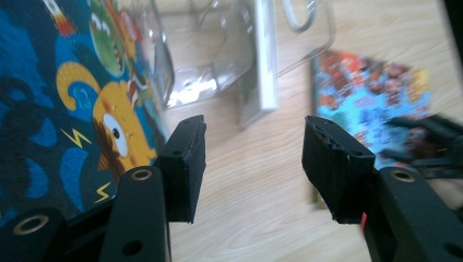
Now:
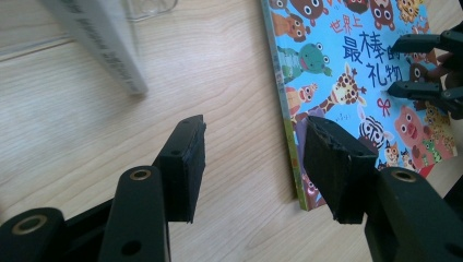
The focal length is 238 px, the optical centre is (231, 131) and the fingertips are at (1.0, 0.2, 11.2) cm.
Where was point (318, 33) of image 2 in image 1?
[345, 106]
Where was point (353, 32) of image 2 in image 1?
[368, 107]
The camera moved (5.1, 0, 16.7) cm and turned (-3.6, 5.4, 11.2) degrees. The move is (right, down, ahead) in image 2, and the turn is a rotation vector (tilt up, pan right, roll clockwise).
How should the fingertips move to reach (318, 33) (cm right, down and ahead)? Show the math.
Match in image 1: (345, 106)
Lens distortion: small
Corrected for the turn = (345, 106) rotated by (3.6, -5.4, -11.2) degrees = (312, 73)
Parallax in y = 73 - 33 = 40 px
Pixels from centre = 73 - 131 = -58 px
Depth = (focal length · move down - pixels from centre · move ahead) / parallax = (238 · 0 - (-58) · 16.7) / 40 = (0 - (-968.6)) / 40 = 968.6 / 40 = 24.2 cm
Right of the camera = (x - centre x) · depth / focal length = (318 - 231) · 24.2 / 238 = 8.8 cm
Down from the camera = (y - centre y) · depth / focal length = (33 - 131) · 24.2 / 238 = -10.0 cm
Offset = (right, down, depth) - fingertips = (8.8, -10.0, 24.2) - (1.0, 0.2, 11.2) = (7.8, -10.2, 13.0) cm
Would closing now pinch that exact spot? no
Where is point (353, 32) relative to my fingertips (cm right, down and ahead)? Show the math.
Match in image 1: (368, 107)
Lens distortion: small
Corrected for the turn = (368, 107) rotated by (3.6, -5.4, -11.2) degrees = (333, 70)
Parallax in y = 70 - 32 = 38 px
Pixels from centre = 70 - 131 = -61 px
Depth = (focal length · move down - pixels from centre · move ahead) / parallax = (238 · 0 - (-61) · 16.7) / 38 = (0 - (-1018.7)) / 38 = 1018.7 / 38 = 26.8 cm
Right of the camera ≈ 13.9 cm
Down from the camera ≈ -11.3 cm
Offset = (right, down, depth) - fingertips = (13.9, -11.3, 26.8) - (1.0, 0.2, 11.2) = (12.9, -11.5, 15.6) cm
Would closing now pinch that exact spot? no
